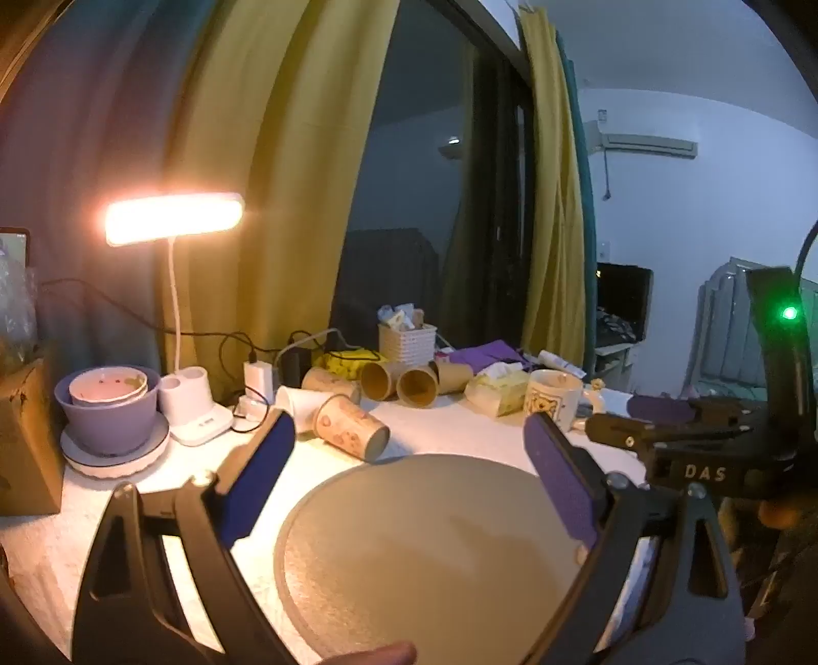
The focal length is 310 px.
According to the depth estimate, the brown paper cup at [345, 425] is 37.6 cm from the camera.
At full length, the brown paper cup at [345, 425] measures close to 9.9 cm.
